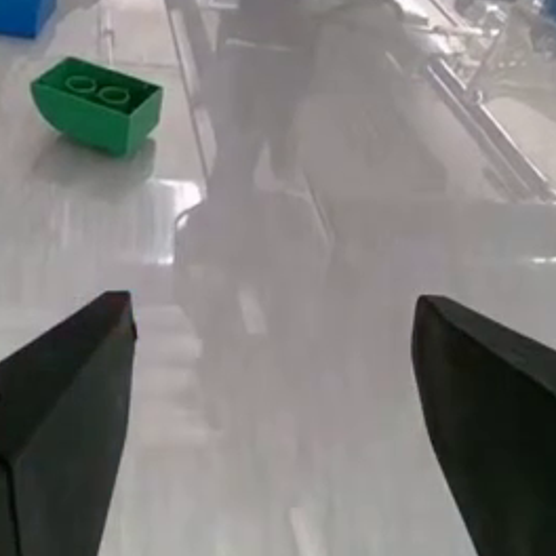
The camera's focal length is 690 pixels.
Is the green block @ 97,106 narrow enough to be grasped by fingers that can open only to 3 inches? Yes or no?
yes
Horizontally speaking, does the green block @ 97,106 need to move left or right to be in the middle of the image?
right
